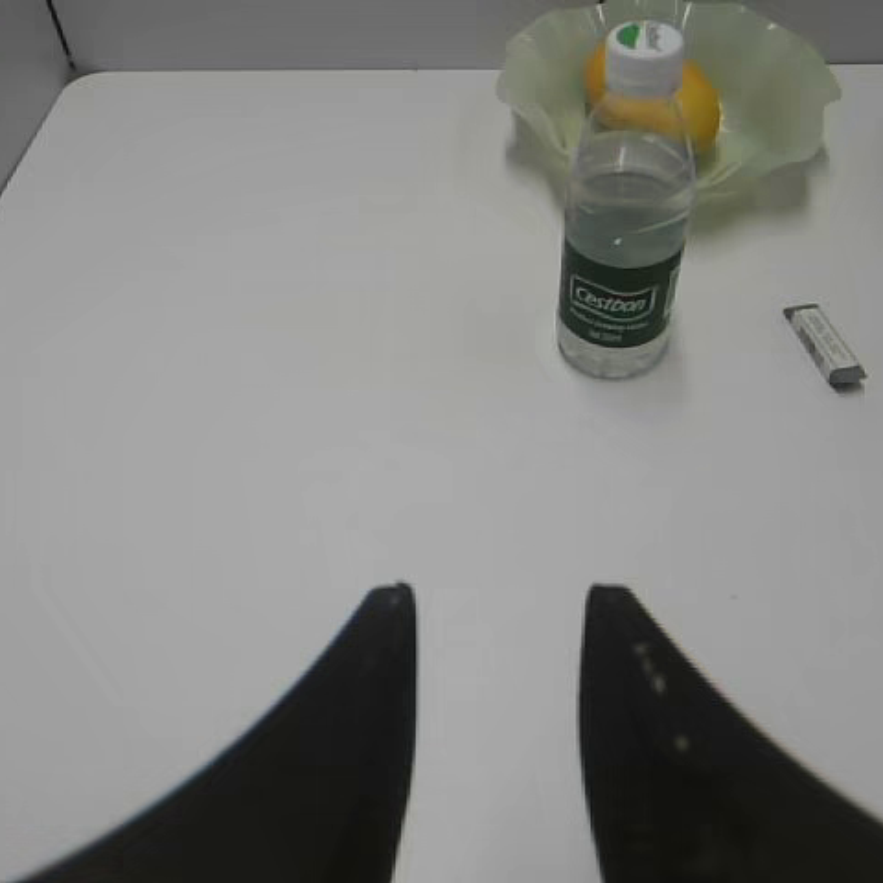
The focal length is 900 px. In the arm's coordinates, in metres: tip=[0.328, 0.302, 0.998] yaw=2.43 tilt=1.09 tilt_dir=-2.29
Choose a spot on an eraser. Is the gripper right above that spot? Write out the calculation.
Eraser: pixel (825, 343)
Going straight down, the gripper lands: below the picture
Error right in the picture ≈ 0.182 m
Error up in the picture ≈ 0.293 m
Picture right, in the arm's axes = (cos(yaw), sin(yaw)) = (cos(2.43), sin(2.43)) = (-0.757, 0.653)
Picture up, in the arm's axes = (-sin(yaw), cos(yaw)) = (-0.653, -0.757)
Move = error right × picture right + error up × picture up = 0.182 × (-0.757, 0.653) + 0.293 × (-0.653, -0.757) = (-0.329, -0.103) m
Goal = tip + move = (0.328, 0.302) + (-0.329, -0.103) = (-0.001, 0.199) m
Length of the move = √((-0.329)² + (-0.103)²) = 0.345 m
Lined up (within 0.02 m)? 0.345 ≥ 0.02, so no
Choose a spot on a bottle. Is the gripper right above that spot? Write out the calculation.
Bottle: pixel (626, 221)
Going straight down, the gripper lands: below the picture
Error right in the picture ≈ 0.064 m
Error up in the picture ≈ 0.277 m
Picture right, in the arm's axes = (cos(yaw), sin(yaw)) = (cos(2.43), sin(2.43)) = (-0.757, 0.653)
Picture up, in the arm's axes = (-sin(yaw), cos(yaw)) = (-0.653, -0.757)
Move = error right × picture right + error up × picture up = 0.064 × (-0.757, 0.653) + 0.277 × (-0.653, -0.757) = (-0.229, -0.168) m
Goal = tip + move = (0.328, 0.302) + (-0.229, -0.168) = (0.099, 0.134) m
Length of the move = √((-0.229)² + (-0.168)²) = 0.284 m
Lined up (within 0.02 m)? 0.284 ≥ 0.02, so no
